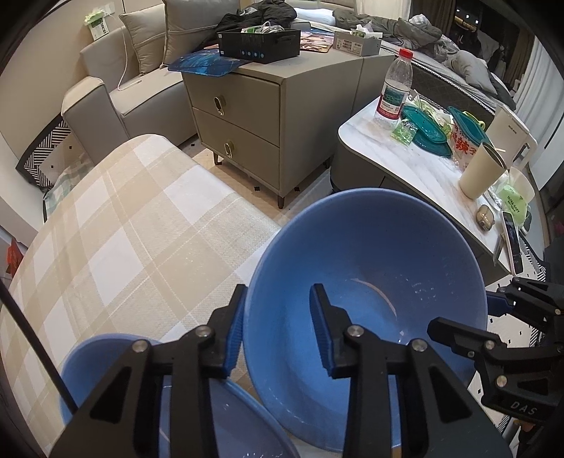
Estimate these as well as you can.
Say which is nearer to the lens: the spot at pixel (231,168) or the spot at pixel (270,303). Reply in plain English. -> the spot at pixel (270,303)
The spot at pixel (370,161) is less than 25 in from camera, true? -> yes
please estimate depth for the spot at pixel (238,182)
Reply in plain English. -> Maybe 32.4 in.
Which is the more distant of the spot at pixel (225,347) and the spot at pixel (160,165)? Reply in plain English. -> The spot at pixel (160,165) is further.
